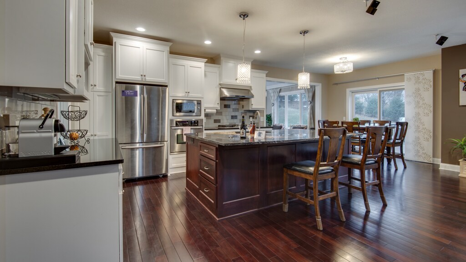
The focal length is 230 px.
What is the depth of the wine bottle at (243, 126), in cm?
285.8
